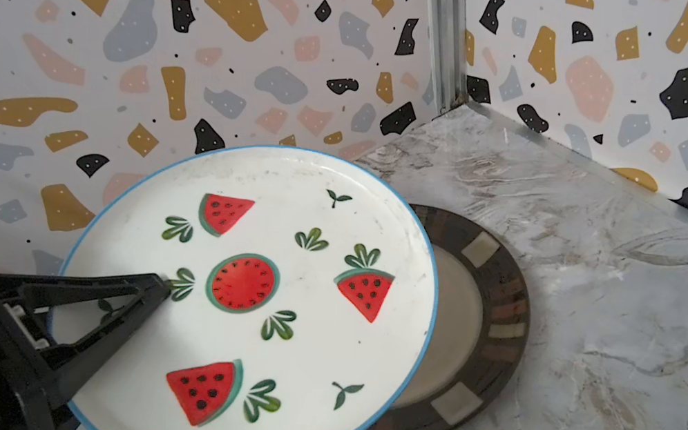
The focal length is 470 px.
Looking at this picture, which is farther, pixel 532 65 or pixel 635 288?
pixel 532 65

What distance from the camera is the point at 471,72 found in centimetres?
62.3

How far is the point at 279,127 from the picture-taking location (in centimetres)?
57.2

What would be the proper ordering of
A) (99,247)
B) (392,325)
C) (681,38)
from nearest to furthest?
(392,325), (99,247), (681,38)

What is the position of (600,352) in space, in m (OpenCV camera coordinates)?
(0.184, 0.092, 0.307)

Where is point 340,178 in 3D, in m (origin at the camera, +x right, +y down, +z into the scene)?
(0.000, -0.022, 0.327)

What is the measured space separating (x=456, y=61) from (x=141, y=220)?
46.2 cm

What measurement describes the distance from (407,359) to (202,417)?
0.103 meters

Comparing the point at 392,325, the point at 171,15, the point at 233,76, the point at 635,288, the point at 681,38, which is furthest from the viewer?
the point at 233,76

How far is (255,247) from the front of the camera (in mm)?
294

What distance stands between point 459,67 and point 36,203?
0.504 meters

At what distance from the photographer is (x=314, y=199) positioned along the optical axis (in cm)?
32.0

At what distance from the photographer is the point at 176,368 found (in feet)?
0.799

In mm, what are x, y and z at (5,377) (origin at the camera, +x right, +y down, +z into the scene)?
(-135, 62, 196)

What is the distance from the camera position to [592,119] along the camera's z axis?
48.2 centimetres

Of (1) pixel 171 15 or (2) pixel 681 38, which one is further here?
(1) pixel 171 15

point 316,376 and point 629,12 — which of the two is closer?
point 316,376

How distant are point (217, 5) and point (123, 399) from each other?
1.235 feet

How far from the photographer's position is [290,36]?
21.05 inches

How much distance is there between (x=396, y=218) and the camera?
29.9cm

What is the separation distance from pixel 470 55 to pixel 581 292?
365mm

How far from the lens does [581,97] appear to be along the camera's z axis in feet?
1.594

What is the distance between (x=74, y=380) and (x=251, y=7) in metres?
0.394
